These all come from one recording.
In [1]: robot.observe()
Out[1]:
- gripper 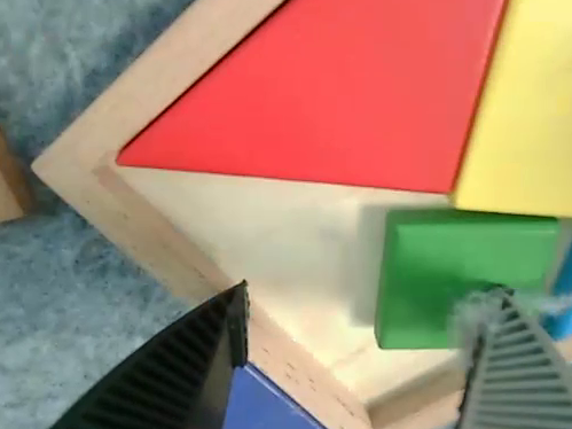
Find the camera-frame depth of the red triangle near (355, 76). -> ~3.7 inches
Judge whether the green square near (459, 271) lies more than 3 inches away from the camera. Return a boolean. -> true
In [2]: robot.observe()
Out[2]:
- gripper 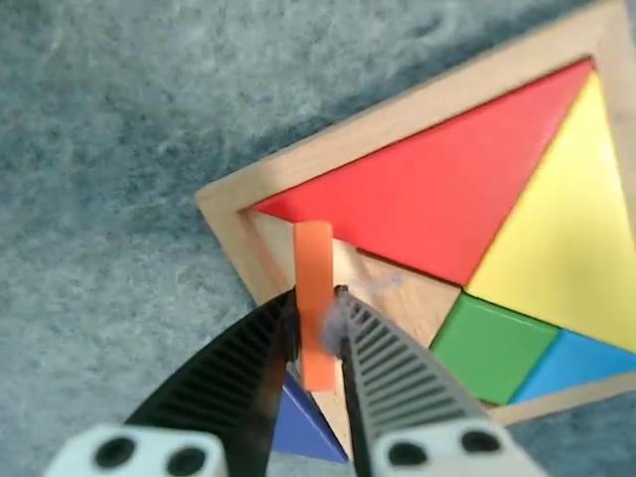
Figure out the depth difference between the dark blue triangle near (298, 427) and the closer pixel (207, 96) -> ~1.5 inches
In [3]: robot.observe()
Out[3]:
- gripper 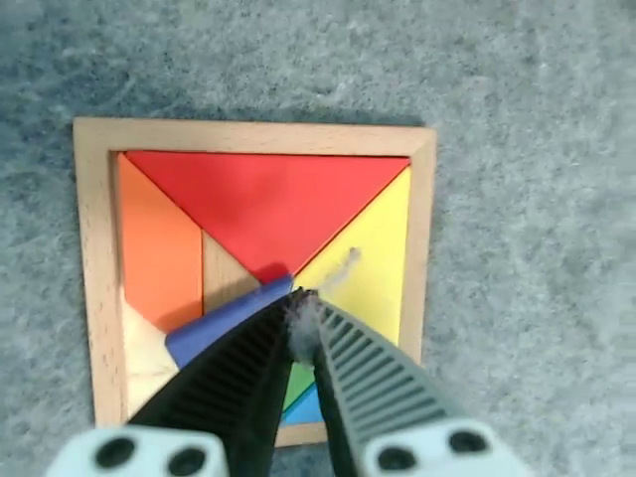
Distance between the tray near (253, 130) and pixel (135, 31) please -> ~1.9 inches
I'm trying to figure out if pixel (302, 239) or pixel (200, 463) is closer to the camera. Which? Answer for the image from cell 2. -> pixel (200, 463)
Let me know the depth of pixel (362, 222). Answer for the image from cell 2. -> ~5.2 inches
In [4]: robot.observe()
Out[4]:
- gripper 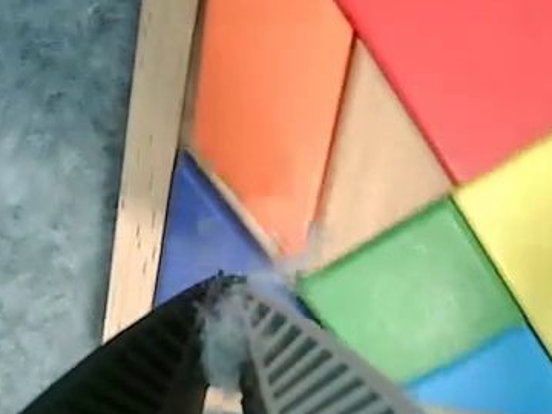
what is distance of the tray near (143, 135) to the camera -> ~5.0 inches
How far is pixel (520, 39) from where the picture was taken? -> ~4.8 inches
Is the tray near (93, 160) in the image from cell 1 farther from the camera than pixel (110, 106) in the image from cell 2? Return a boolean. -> false
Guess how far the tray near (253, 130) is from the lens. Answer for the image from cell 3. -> ~5.9 inches
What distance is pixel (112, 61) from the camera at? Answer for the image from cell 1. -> ~4.0 inches
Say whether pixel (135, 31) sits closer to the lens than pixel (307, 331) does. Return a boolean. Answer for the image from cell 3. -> false
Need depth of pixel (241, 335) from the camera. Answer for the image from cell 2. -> ~4.2 inches
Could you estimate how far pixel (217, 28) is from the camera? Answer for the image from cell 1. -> ~3.6 inches
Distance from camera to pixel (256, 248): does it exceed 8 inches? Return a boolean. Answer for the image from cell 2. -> false
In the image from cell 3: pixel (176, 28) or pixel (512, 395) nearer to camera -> pixel (176, 28)
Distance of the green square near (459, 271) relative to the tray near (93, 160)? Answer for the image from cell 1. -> ~3.2 inches
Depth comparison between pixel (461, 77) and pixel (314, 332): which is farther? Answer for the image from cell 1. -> pixel (314, 332)
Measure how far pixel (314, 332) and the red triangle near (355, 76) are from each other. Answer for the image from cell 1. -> ~2.6 inches
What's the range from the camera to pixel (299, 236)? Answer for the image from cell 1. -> ~4.7 inches
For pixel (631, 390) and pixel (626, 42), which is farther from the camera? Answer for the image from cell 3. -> pixel (631, 390)
